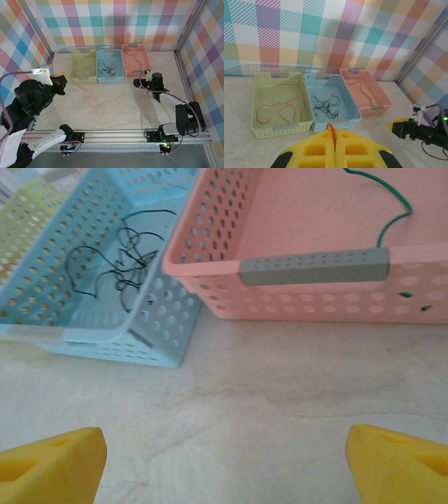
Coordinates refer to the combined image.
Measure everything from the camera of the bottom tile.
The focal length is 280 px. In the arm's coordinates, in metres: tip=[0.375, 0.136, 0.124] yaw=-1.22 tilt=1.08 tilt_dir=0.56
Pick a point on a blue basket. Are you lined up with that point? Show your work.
Blue basket: at (168, 329)
Spot straight below the gripper: (287, 477)
Offset right in the picture ≈ -0.075 m
Offset up in the picture ≈ 0.112 m
Picture right, in the arm's axes = (cos(yaw), sin(yaw)) = (cos(-1.22), sin(-1.22)) = (0.344, -0.939)
Picture up, in the arm's axes = (-sin(yaw), cos(yaw)) = (0.939, 0.344)
Move = offset right × picture right + offset up × picture up = -0.075 × (0.344, -0.939) + 0.112 × (0.939, 0.344) = (0.079, 0.109) m
New position = tip + move = (0.375, 0.136) + (0.079, 0.109) = (0.454, 0.245) m
Length of the move = √(0.079² + 0.109²) = 0.135 m
Lined up (within 0.02 m)? 0.135 ≥ 0.02, so no
